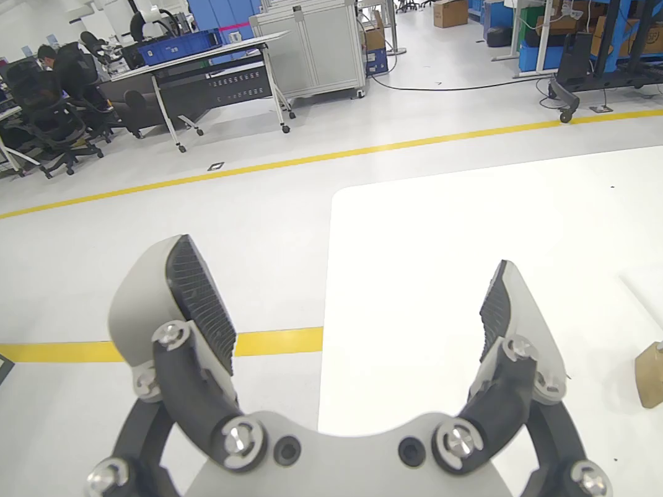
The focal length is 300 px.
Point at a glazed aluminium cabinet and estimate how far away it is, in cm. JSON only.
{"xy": [315, 43], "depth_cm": 265.1}
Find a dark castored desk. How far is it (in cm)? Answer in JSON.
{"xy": [217, 85], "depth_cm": 239.2}
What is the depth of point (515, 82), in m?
2.589
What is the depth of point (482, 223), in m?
0.400
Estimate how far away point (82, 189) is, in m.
2.423
